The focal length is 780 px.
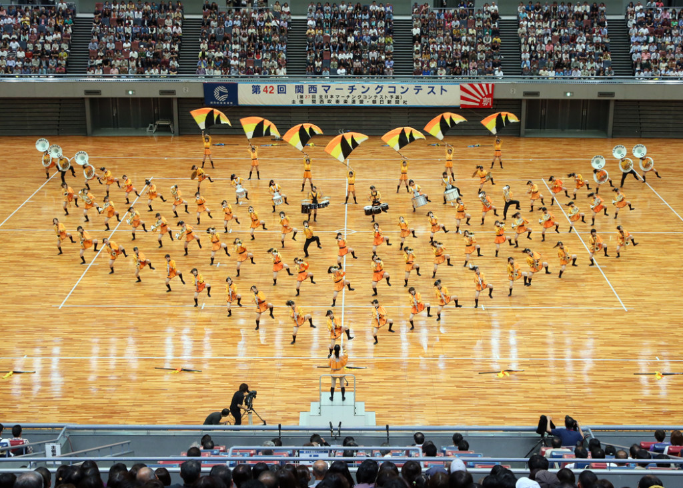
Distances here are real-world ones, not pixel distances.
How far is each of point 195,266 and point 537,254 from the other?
38.5 ft

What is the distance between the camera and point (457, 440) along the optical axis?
13602mm

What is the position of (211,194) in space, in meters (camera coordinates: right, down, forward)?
(-5.69, -2.15, 34.19)

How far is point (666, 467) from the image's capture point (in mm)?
11766

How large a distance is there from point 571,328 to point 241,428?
12061mm

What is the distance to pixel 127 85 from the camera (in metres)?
41.6

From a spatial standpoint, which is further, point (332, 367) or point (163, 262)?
point (163, 262)

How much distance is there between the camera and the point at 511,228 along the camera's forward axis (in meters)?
30.5

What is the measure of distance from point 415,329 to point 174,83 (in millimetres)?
24517

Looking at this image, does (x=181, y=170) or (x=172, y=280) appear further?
(x=181, y=170)

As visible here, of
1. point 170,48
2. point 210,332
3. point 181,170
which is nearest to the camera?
point 210,332

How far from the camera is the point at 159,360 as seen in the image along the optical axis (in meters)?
21.2

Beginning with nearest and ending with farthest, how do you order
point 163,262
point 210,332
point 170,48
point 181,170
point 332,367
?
1. point 332,367
2. point 210,332
3. point 163,262
4. point 181,170
5. point 170,48

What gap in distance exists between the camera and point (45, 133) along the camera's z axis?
43.2 meters

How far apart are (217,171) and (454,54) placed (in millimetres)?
15631

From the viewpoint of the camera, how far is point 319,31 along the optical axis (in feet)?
148

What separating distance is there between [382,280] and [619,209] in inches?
469

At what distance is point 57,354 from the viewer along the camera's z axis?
70.3 ft

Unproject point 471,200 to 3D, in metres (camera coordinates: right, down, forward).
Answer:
(5.58, -1.85, 33.50)

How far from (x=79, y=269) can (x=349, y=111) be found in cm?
2047

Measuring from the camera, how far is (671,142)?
41.7m

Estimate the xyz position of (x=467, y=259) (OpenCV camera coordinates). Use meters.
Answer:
(4.44, 0.54, 27.50)

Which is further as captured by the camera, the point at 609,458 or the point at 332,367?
the point at 332,367
